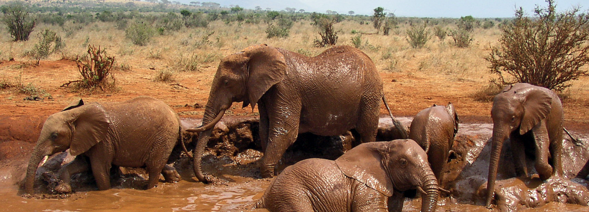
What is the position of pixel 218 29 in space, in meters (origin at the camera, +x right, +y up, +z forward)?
(-4.74, 4.74, 32.56)

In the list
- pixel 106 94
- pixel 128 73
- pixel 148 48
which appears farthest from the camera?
pixel 148 48

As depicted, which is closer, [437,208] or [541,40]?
[437,208]

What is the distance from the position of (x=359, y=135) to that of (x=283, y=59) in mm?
2251

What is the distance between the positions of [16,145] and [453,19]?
66.3 m

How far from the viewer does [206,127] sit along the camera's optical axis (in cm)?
670

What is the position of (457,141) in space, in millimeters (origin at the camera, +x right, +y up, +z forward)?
(2337, -507, 7500)

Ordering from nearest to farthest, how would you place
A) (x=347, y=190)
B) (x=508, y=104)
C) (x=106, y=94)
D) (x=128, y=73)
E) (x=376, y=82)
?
(x=347, y=190), (x=508, y=104), (x=376, y=82), (x=106, y=94), (x=128, y=73)

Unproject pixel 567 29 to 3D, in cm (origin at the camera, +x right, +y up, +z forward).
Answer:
(600, 169, 1150)

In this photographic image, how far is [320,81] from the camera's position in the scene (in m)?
6.76

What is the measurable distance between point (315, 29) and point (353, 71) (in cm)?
2659

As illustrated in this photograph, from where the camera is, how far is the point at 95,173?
6152 mm

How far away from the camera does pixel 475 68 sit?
53.6 ft

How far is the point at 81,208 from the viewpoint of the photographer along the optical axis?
5660 millimetres

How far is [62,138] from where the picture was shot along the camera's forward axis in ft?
19.0

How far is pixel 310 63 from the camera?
6863 millimetres

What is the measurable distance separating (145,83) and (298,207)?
9464 millimetres

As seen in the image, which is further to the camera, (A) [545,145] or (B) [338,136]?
(B) [338,136]

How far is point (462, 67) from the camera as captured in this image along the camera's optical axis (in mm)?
16406

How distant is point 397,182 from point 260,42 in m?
20.6

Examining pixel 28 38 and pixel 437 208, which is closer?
pixel 437 208

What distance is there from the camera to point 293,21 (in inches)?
1836

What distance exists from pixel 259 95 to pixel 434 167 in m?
2.33
